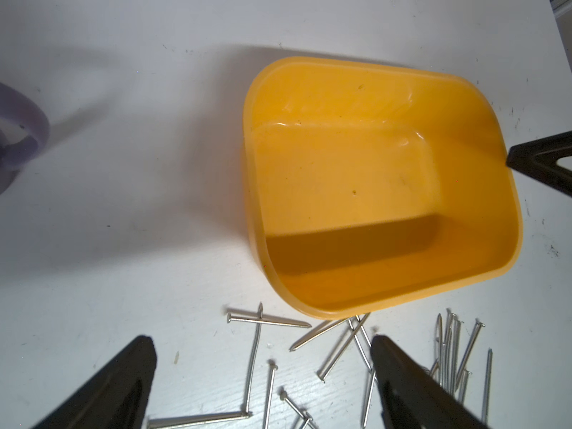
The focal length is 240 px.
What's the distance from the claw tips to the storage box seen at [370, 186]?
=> 0.198 m
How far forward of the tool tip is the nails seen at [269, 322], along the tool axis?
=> 0.072 m
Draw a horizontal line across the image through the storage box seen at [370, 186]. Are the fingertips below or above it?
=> below
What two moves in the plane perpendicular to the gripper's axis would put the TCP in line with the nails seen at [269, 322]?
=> right: 0.003 m / down: 0.075 m
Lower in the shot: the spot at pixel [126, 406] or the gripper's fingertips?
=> the spot at pixel [126, 406]
